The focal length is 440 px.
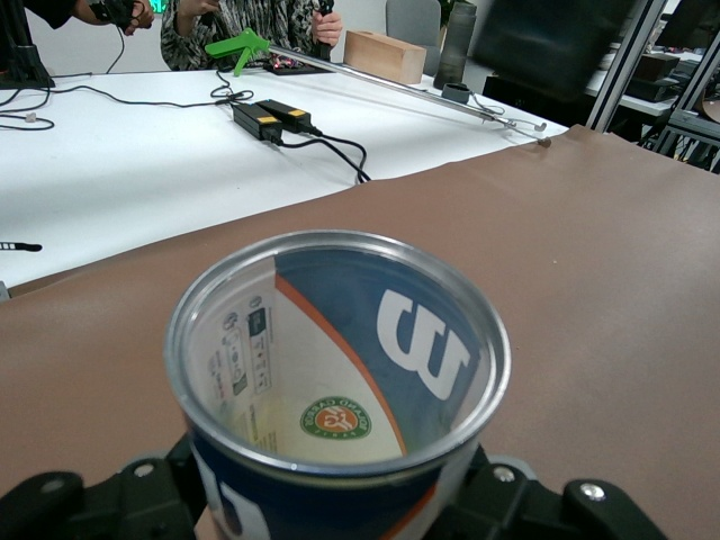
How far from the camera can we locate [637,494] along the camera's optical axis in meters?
0.296

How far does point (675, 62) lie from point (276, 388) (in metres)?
1.862

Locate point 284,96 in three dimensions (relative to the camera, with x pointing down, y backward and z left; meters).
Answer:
(-0.392, -0.954, 0.174)

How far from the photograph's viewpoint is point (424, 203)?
0.597 m

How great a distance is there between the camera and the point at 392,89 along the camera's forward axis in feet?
3.432

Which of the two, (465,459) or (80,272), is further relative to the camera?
(80,272)

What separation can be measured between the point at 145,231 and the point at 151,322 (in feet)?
0.547

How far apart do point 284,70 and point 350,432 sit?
3.644 feet

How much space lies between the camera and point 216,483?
4.05 inches

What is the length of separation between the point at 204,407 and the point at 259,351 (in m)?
0.059

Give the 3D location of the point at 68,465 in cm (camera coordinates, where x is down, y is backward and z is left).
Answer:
(11.6, -26.3, 18.0)

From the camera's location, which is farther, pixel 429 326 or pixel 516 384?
pixel 516 384

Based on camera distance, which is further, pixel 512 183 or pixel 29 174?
pixel 512 183

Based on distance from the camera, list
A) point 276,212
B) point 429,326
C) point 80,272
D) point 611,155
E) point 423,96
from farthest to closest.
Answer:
1. point 423,96
2. point 611,155
3. point 276,212
4. point 80,272
5. point 429,326

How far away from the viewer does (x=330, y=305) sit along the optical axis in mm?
164

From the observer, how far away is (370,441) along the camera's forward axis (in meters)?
0.175

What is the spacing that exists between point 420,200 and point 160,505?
1.787 feet

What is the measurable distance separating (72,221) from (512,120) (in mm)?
877

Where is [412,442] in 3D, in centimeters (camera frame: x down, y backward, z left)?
(6.4, -16.6, -1.9)

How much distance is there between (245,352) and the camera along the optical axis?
0.498ft

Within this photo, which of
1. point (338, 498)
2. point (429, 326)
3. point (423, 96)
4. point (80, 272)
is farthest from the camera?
point (423, 96)

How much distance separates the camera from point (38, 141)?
24.90 inches

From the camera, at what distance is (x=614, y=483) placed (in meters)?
0.300
